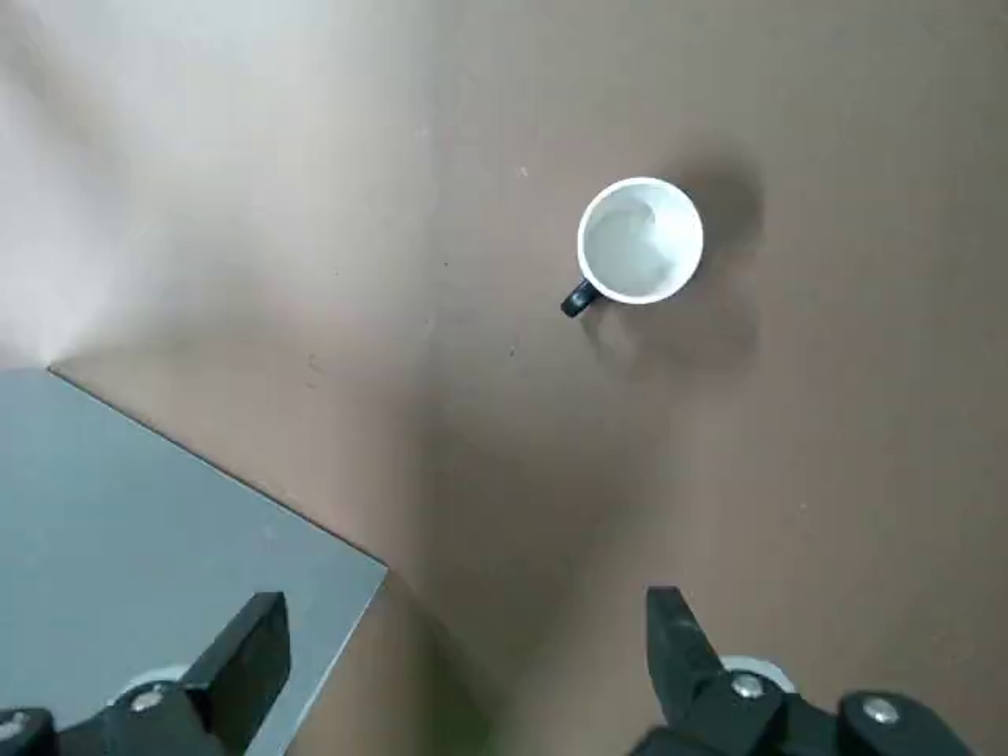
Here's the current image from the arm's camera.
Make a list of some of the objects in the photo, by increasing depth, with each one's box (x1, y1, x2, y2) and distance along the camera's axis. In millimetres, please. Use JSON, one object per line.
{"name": "gray flat panel", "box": [0, 372, 386, 754], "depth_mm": 426}
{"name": "white mug", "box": [561, 178, 704, 318], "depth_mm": 544}

